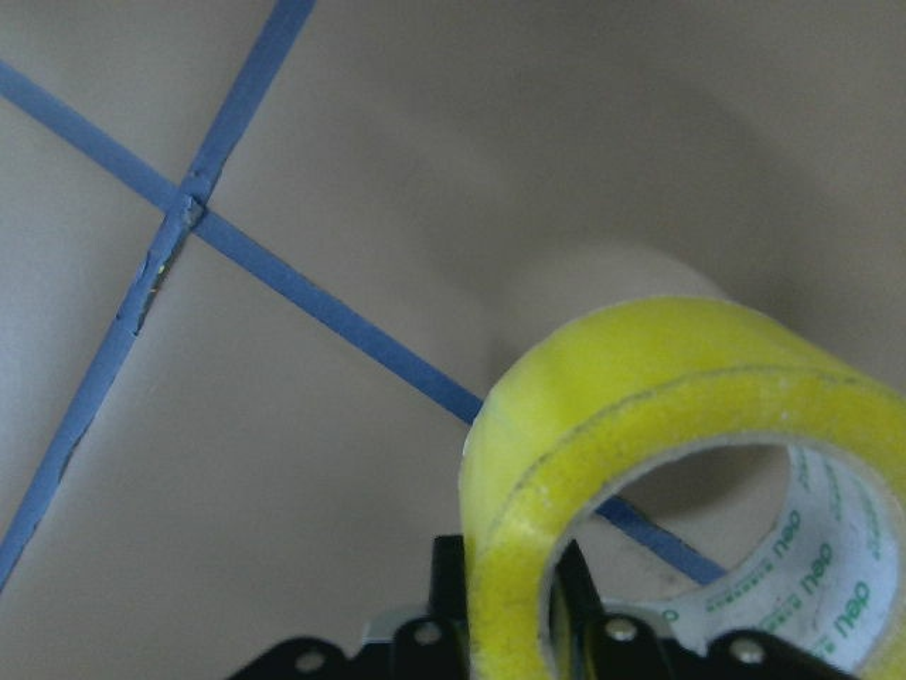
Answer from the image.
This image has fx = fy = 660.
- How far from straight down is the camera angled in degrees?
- 18°.
